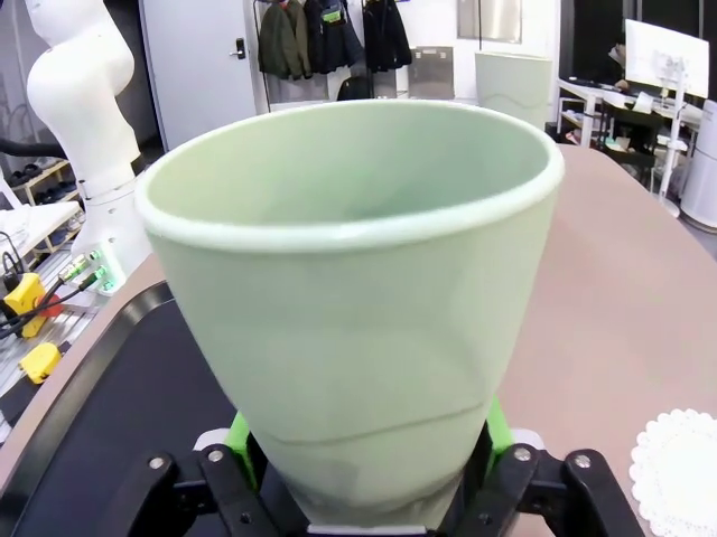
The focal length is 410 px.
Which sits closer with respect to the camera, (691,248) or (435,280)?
(435,280)

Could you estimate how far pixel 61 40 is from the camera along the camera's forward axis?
0.382 metres

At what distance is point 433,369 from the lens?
0.066m

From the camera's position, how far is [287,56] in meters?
3.232

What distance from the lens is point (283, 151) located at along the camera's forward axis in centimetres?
10.4

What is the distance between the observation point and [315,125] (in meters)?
0.105

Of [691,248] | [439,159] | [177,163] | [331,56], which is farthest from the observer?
[331,56]

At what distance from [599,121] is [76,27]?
8.879ft

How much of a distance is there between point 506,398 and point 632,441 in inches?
3.13

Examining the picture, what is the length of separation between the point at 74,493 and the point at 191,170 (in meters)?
0.205

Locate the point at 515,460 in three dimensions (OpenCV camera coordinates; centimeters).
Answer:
(4.0, 4.6, 9.3)

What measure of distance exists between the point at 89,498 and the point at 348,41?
12.088ft

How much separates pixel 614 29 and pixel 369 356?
181.04 inches

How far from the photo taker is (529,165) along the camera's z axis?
7.6 centimetres

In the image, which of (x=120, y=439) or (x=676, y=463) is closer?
(x=676, y=463)

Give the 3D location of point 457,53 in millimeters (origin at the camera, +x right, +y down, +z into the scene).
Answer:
(895, -2116, 3265)

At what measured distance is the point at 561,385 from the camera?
21.7 centimetres

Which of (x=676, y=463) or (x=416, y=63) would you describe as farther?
(x=416, y=63)

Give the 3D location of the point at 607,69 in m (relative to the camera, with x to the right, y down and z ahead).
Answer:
(2.500, -2.154, 3.174)

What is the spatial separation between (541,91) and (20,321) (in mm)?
764

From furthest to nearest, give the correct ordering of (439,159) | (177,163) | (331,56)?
(331,56) → (439,159) → (177,163)

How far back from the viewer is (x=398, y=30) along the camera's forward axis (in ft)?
9.925

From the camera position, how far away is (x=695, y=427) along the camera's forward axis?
172 millimetres
